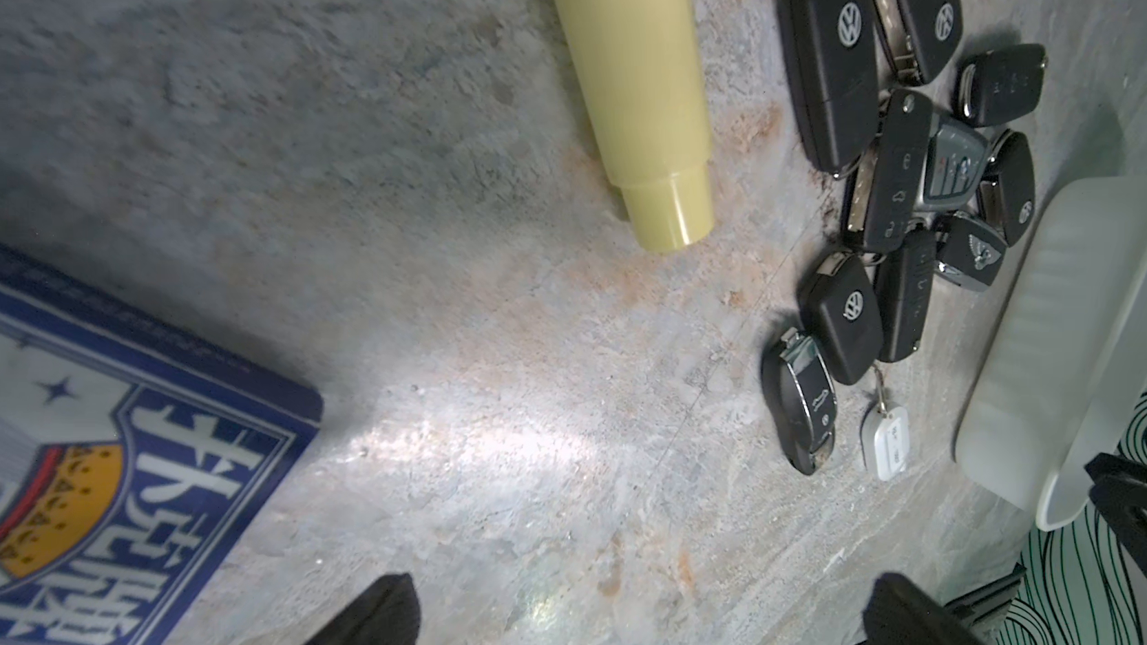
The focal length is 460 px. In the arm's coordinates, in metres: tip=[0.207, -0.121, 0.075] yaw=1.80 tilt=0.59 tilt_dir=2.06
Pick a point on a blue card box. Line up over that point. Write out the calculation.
Blue card box: pixel (127, 484)
Going straight down, the gripper lands at: (522, 440)
Offset right in the image ~ -0.079 m
Offset up in the image ~ 0.027 m (measured parallel to the ground, though from here the point appears below the landing spot)
Image right, in the arm's axes = (cos(yaw), sin(yaw)) = (cos(1.80), sin(1.80)) = (-0.227, 0.974)
Image up, in the arm's axes = (-sin(yaw), cos(yaw)) = (-0.974, -0.227)
Move = offset right * image right + offset up * image up = -0.079 * (-0.227, 0.974) + 0.027 * (-0.974, -0.227) = (-0.008, -0.083) m
New position = tip + move = (0.207, -0.121) + (-0.008, -0.083) = (0.199, -0.204) m
Distance to move = sqrt((-0.008)**2 + (-0.083)**2) = 0.083 m
Lined up already (within 0.02 m)? 0.083 >= 0.02, so no
